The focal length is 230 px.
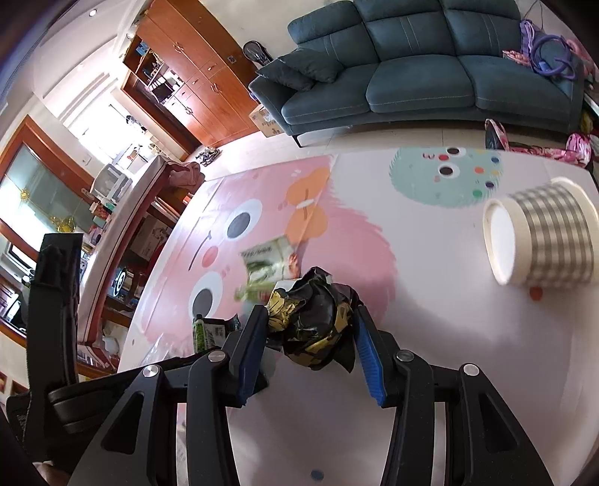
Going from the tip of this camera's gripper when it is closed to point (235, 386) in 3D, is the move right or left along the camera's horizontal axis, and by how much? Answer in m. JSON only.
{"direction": "left", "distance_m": 0.024}

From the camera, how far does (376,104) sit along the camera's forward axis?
1.053 m

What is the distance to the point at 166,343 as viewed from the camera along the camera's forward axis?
0.250 meters

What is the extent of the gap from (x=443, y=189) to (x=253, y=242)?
0.678ft

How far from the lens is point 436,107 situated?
0.908m

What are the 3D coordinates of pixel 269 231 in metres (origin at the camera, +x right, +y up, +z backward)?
(-0.043, 0.026, -0.251)

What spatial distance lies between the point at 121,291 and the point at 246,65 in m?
2.654

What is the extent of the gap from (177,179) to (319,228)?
144.7 cm

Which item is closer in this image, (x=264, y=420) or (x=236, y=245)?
(x=264, y=420)

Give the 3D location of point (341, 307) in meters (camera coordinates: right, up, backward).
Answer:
(0.015, -0.024, -0.101)

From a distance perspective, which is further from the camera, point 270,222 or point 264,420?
point 270,222

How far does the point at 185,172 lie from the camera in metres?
1.294

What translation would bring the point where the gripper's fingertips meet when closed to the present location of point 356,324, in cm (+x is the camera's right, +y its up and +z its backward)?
(2.0, 0.6, 3.2)

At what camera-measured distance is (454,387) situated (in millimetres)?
56

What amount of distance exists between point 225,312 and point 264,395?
0.319 feet

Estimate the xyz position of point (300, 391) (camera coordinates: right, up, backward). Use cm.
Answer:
(-0.6, -10.7, -15.7)

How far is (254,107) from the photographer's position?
2.227 meters

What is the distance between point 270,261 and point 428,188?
0.561ft

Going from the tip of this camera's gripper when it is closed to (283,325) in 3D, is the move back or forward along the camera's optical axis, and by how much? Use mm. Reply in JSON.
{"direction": "back", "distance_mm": 27}

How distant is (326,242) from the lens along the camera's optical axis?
21.1 centimetres

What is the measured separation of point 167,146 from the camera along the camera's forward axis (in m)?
3.609

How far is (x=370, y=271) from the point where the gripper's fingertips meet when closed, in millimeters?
74

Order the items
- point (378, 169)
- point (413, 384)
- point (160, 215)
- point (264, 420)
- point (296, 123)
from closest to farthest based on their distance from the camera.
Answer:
point (413, 384)
point (264, 420)
point (378, 169)
point (296, 123)
point (160, 215)

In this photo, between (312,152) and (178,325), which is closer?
(178,325)

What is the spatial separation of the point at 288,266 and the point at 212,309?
10.4 cm

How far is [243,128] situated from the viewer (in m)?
2.603

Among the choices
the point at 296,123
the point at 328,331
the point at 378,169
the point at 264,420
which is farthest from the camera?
the point at 296,123
